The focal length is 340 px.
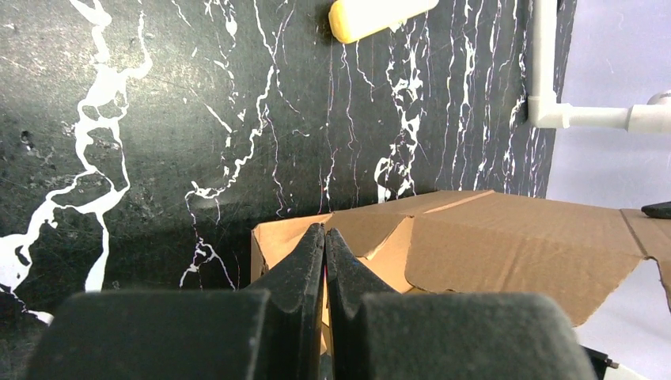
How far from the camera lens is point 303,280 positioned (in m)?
0.087

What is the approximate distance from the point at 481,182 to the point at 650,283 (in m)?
0.449

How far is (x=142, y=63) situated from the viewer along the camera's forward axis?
5.49 inches

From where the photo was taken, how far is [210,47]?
0.158m

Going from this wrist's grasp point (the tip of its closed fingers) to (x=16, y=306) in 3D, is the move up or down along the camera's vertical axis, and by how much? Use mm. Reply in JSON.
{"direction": "down", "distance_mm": 24}

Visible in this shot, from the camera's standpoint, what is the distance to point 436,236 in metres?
0.161

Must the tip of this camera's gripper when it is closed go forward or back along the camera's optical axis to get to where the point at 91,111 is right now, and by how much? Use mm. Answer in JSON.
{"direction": "back", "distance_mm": 20}

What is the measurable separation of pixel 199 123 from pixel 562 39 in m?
0.643

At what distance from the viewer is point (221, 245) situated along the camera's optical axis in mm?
179

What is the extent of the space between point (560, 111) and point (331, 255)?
0.486 meters

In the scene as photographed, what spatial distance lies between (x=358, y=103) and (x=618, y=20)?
0.636 metres

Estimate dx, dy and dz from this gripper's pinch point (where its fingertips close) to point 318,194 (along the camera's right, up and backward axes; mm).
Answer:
(-5, 17, -74)

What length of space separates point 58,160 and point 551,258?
0.634 feet

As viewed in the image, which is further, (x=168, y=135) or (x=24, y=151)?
(x=168, y=135)

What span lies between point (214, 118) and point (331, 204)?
0.329 feet

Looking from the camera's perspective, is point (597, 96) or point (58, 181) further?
point (597, 96)

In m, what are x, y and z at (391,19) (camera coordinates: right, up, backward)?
(0.041, 0.114, -0.223)

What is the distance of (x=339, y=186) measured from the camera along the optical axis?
0.236 metres

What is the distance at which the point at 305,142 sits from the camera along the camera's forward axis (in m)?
0.208

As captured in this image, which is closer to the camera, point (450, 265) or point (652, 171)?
point (450, 265)

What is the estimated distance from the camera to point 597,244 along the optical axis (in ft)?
0.458

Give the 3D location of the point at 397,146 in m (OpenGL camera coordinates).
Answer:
(0.055, 0.038, -0.278)

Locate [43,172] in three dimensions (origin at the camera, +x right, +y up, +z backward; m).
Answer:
(-0.104, 0.007, -0.123)

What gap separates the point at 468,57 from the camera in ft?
1.110

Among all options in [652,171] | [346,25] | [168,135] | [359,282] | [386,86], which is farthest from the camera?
[652,171]

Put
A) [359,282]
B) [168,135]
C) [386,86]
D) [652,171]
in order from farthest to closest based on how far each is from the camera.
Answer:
[652,171]
[386,86]
[168,135]
[359,282]

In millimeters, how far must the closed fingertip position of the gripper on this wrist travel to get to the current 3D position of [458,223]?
66
